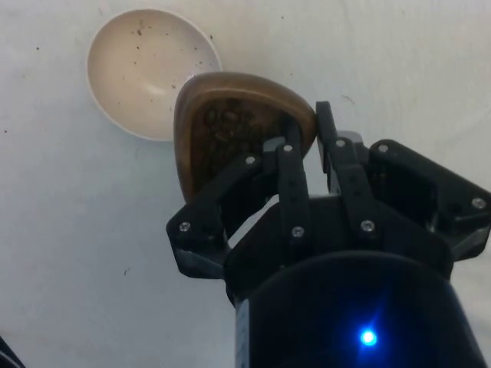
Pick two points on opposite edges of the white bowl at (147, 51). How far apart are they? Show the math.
Actual size ≈ 11.1 cm
Edges: (111, 119), (182, 18)
Size in pixels = √((182 − 111)² + (119 − 18)²) = 123 px
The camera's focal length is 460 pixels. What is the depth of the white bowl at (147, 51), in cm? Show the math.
Depth = focal length × actual size ÷ size in pixels = 460 × 11.1 ÷ 123 = 41.5 cm
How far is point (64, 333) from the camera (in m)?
0.683
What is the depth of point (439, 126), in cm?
48.1
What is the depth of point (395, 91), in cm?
46.3
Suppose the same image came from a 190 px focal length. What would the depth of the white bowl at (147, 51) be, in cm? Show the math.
Depth = focal length × actual size ÷ size in pixels = 190 × 11.1 ÷ 123 = 17.1 cm
